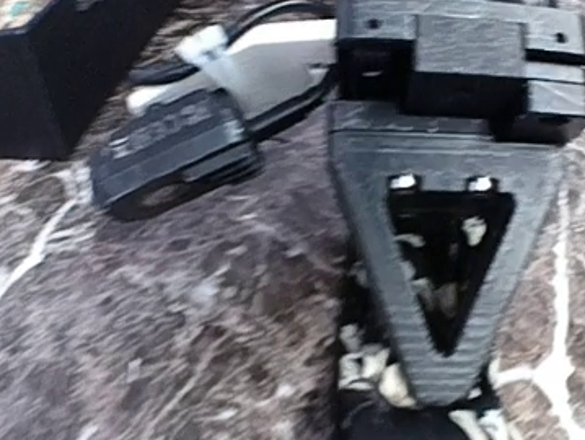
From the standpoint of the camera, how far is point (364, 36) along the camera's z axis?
0.125m

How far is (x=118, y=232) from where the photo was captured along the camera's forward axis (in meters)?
0.238

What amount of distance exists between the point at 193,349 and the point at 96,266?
62 mm

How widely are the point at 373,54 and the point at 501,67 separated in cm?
3.1

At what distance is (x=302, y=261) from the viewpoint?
8.66 inches

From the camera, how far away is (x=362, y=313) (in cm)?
17.0

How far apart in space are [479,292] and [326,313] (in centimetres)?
7.1

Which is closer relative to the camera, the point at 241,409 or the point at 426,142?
the point at 426,142

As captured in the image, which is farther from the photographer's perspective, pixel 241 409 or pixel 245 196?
pixel 245 196

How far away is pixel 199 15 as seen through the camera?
381 mm

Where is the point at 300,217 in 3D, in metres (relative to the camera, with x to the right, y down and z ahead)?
(0.003, -0.001, 0.237)

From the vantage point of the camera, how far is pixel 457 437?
0.131 m

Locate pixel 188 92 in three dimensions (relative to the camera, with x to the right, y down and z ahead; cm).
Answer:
(-3.1, -3.8, 16.2)

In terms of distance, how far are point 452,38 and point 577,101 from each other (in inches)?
1.36

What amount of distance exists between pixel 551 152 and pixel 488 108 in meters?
0.022

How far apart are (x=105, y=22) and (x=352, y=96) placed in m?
0.197

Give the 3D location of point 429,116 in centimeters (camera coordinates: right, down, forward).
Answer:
(3.6, -2.8, 14.4)

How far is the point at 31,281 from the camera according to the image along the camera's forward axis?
223 mm

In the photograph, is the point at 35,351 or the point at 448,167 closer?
the point at 448,167

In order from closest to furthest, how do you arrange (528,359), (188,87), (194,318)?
(188,87) < (528,359) < (194,318)

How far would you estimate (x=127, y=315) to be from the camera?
20.7cm

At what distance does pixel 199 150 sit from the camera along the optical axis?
0.523 feet

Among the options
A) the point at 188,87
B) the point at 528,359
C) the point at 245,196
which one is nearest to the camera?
the point at 188,87
